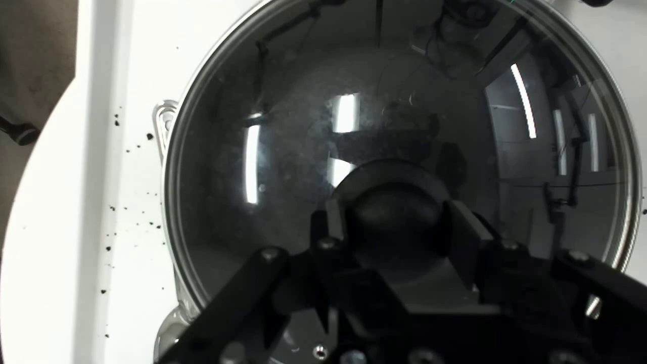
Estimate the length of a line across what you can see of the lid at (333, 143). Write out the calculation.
True size ≈ 24.9 cm
Edge pixels: (166, 159), (626, 117)
Size in the image = sqrt((626 - 166)^2 + (159 - 117)^2) = 462 px
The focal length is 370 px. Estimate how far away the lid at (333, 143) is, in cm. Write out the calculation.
Distance = focal length * true size / size in the image = 370 * 24.9 / 462 = 19.9 cm
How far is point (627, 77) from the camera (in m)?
0.288
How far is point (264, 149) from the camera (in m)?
0.215
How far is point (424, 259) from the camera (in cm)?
15.8
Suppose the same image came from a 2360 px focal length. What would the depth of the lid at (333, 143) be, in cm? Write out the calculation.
Distance = focal length * true size / size in the image = 2360 * 24.9 / 462 = 127.2 cm
